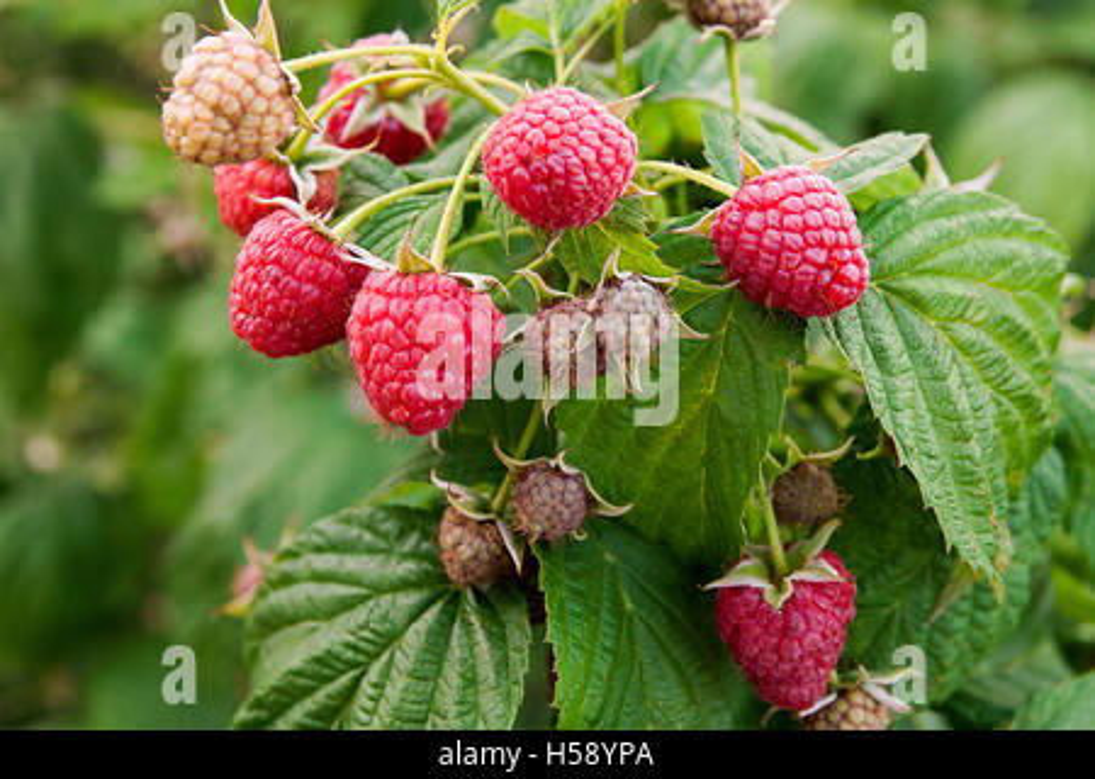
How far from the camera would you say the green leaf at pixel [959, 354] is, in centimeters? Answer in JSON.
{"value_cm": 26}
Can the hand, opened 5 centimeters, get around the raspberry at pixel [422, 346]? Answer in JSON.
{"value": true}
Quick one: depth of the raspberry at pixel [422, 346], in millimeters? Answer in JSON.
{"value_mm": 232}
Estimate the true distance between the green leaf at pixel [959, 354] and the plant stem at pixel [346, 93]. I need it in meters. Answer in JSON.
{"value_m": 0.10}
